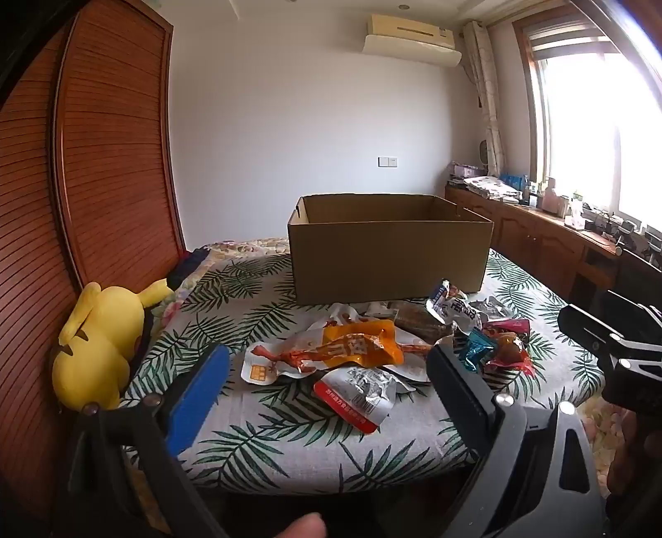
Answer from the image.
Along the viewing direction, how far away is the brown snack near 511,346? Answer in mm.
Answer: 213 millimetres.
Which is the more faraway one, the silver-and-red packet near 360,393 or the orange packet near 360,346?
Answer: The orange packet.
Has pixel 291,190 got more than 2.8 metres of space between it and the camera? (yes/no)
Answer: No.
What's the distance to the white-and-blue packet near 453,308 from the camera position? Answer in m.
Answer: 0.287 metres.
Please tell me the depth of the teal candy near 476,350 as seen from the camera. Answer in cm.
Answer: 23.5 centimetres.
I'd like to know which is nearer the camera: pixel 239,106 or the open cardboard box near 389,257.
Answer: The open cardboard box near 389,257.
